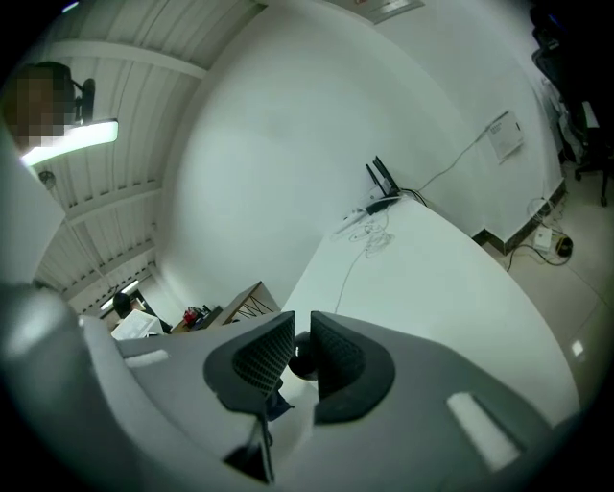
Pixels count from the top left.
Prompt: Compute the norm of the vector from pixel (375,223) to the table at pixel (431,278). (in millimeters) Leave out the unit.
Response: 404

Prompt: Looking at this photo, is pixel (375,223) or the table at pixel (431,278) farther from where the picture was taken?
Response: pixel (375,223)

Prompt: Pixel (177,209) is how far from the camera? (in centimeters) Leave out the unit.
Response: 152.9

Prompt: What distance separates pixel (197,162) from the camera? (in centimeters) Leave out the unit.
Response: 115.5

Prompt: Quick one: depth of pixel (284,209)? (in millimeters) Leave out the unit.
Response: 1100

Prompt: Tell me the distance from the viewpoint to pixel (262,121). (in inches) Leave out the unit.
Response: 33.6

